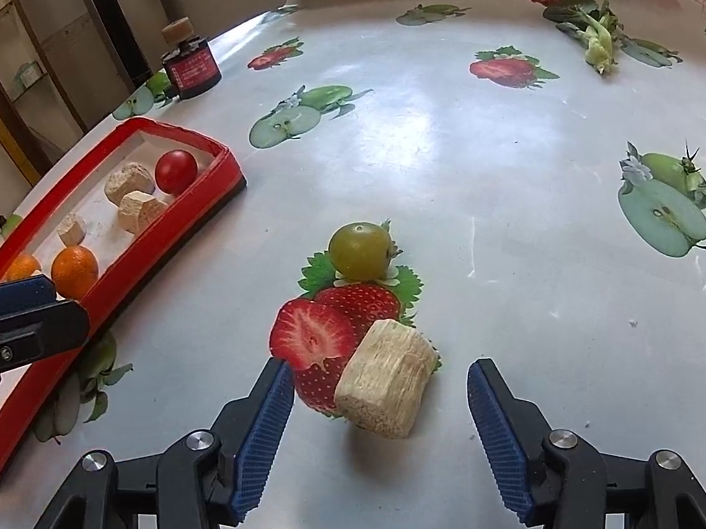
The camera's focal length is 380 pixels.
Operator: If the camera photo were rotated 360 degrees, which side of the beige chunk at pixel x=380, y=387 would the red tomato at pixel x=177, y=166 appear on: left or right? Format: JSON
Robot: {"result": "left"}
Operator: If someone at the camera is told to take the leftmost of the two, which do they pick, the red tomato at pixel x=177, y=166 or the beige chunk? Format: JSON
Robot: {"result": "the red tomato"}
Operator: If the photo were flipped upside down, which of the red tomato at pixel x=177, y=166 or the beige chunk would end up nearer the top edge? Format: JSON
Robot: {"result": "the beige chunk"}
